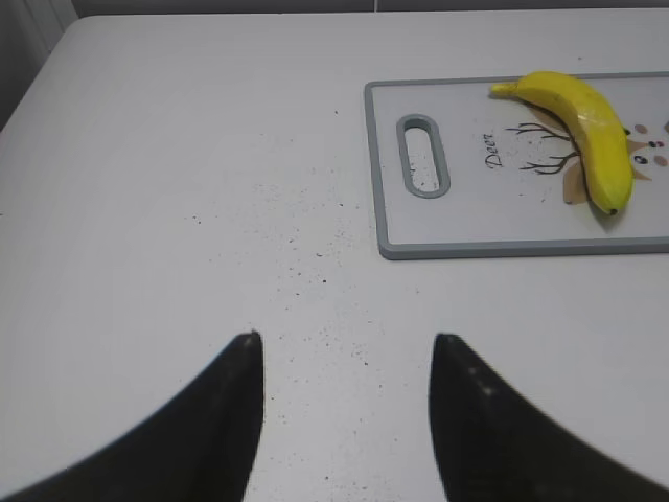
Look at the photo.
(1) how far do I still have to push forward to be even with the banana located at [596, 128]
Answer in millimeters. Roughly is fine.
Solution: 343 millimeters
(2) what correction lines the end effector up with the banana located at [596, 128]? horizontal and vertical
Answer in millimeters. Roughly is fine.
Solution: right: 215 millimeters and up: 4 millimeters
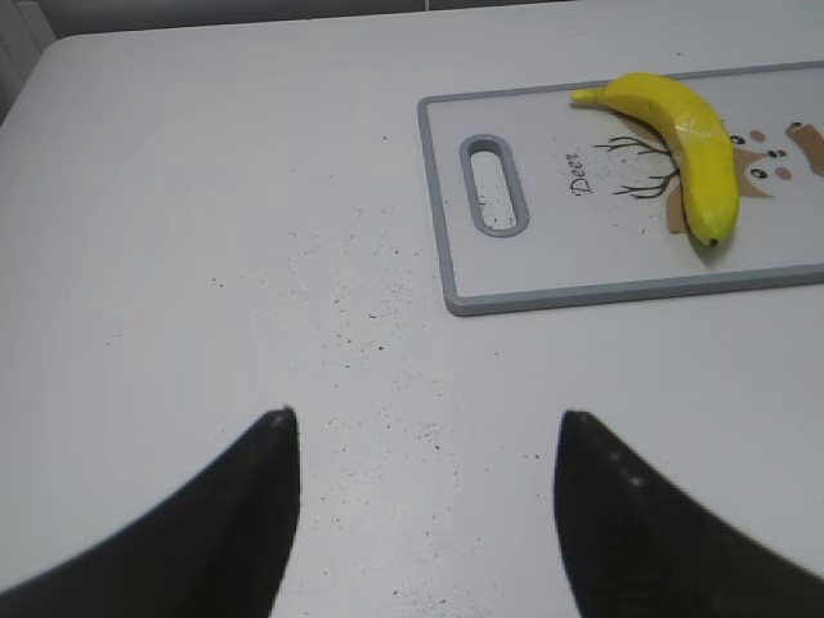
(3) how far do I still have to push forward to be even with the banana located at [657, 99]
Answer in millimeters. Roughly is fine.
Solution: 395 millimeters
(4) what correction lines the end effector up with the banana located at [657, 99]? horizontal and vertical
Answer in millimeters. Roughly is fine.
Solution: right: 176 millimeters and up: 39 millimeters
